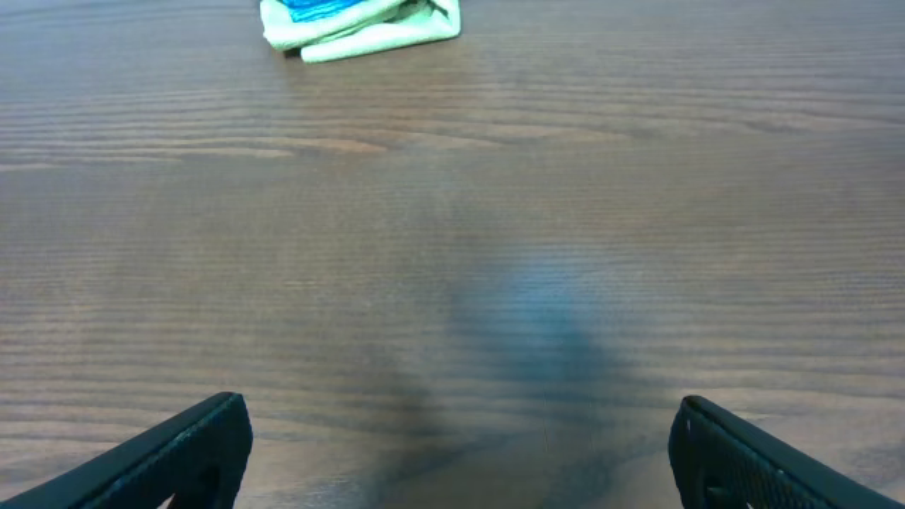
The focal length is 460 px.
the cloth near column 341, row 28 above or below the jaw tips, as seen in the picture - Above
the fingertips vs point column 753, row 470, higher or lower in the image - Higher
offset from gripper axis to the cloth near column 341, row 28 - Left by 8.8 centimeters, up by 7.4 centimeters
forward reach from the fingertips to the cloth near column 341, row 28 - 32.0 centimeters
